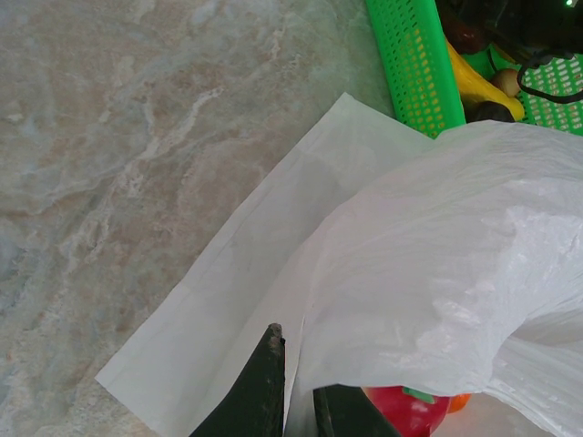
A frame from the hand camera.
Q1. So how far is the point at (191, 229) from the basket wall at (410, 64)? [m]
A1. about 0.246 m

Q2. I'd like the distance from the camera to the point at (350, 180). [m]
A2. about 0.346 m

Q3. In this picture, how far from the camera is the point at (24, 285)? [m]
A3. about 0.226 m

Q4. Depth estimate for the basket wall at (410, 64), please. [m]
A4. about 0.327 m

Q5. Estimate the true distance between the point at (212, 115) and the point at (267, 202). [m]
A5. about 0.086 m

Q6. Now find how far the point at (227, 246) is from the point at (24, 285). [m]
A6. about 0.136 m

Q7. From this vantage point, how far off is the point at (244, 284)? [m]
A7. about 0.287 m

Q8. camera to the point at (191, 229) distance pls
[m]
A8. about 0.276 m

